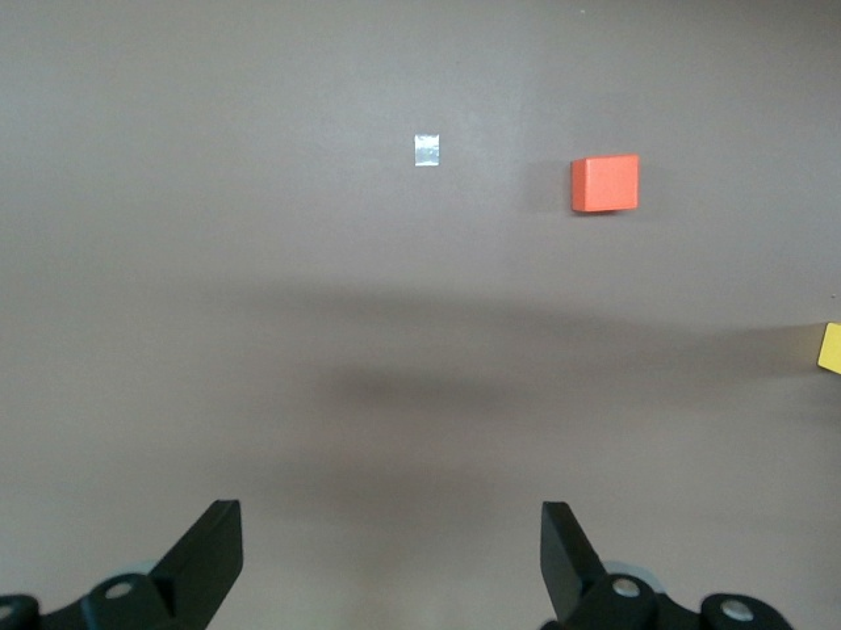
What lateral and vertical jog brings the TCP onto the line toward the red block, in cm? Return JSON. Positive means right and up.
Answer: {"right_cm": 17.7, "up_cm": 16.4}
Along the approach axis only, how far from the fingertips to the red block, in cm? Return JSON.
Answer: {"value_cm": 31.9}
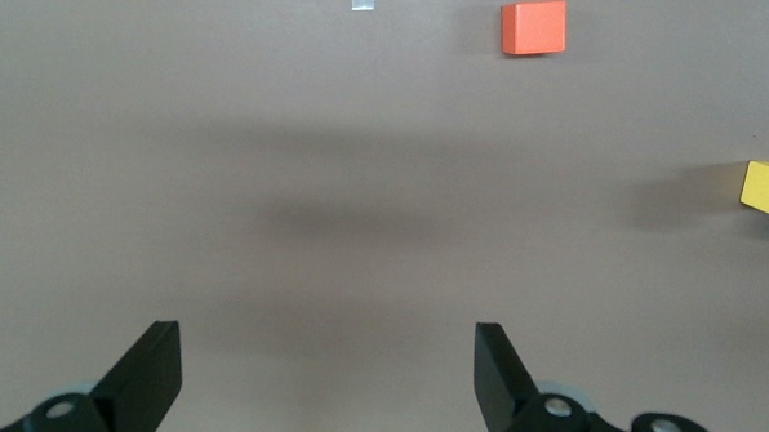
What lateral and vertical jog brings the TCP onto the line toward the red block, in cm? Return JSON. Use signs: + is right and up.
Answer: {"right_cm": 17.5, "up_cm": 15.0}
Along the approach axis only, how far from the fingertips to the red block, in cm? Return JSON.
Answer: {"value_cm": 32.9}
